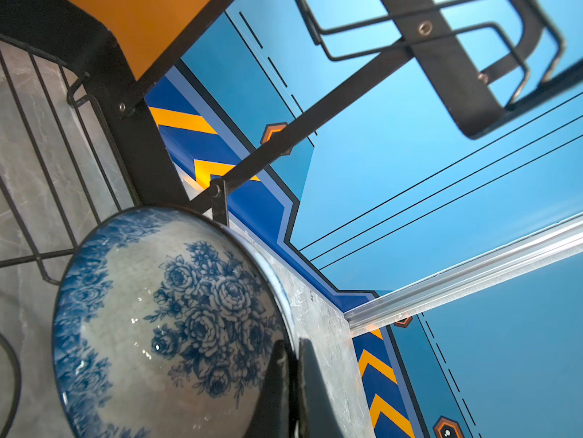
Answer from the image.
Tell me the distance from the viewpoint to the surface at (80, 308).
11.4 centimeters
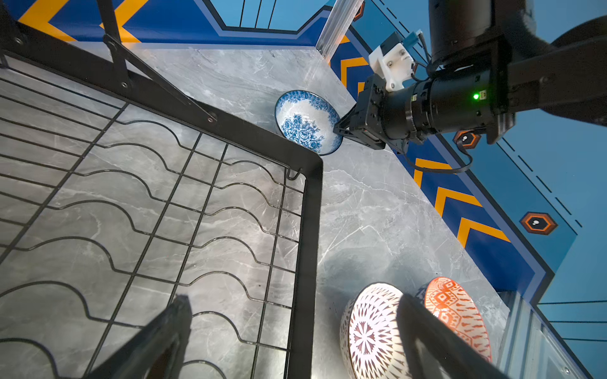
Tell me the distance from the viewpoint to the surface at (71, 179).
22.0 centimeters
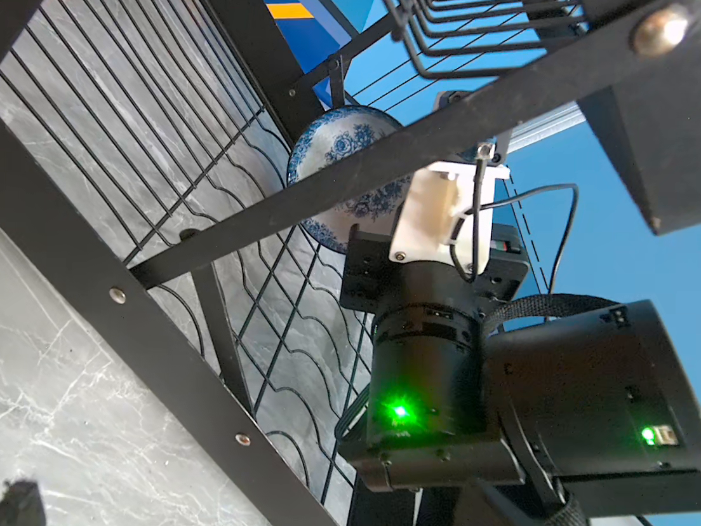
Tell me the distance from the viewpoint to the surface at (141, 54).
29.3 centimeters
